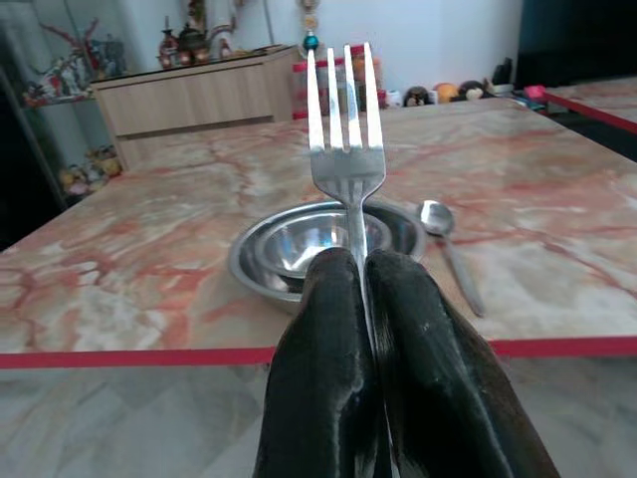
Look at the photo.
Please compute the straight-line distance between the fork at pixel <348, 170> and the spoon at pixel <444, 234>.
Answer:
12.7 in.
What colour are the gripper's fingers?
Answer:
The gripper's fingers are black.
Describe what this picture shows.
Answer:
A black gripper holds a fork upright in front of a marble-patterned surface with metal bowls and a spoon on it, with a wooden cabinet and ornaments in the background.
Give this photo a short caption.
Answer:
Gripper holding a fork upright
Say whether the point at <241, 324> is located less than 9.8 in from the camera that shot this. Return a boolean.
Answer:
False
